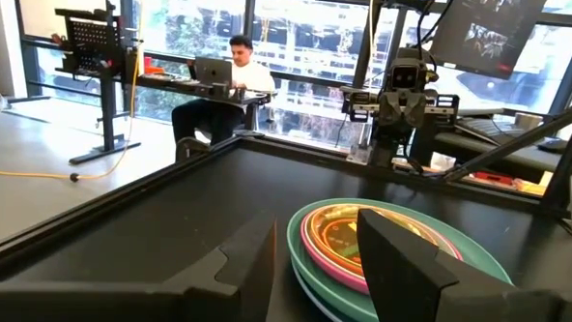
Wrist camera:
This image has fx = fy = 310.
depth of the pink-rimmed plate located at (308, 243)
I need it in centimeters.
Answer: Roughly 36.6cm
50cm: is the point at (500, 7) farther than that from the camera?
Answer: Yes
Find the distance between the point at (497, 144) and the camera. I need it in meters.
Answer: Roughly 0.928m
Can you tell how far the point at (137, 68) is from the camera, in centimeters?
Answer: Roughly 218.1cm
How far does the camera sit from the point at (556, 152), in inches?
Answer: Roughly 38.0in
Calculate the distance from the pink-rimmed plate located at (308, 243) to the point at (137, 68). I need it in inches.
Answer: Roughly 87.7in
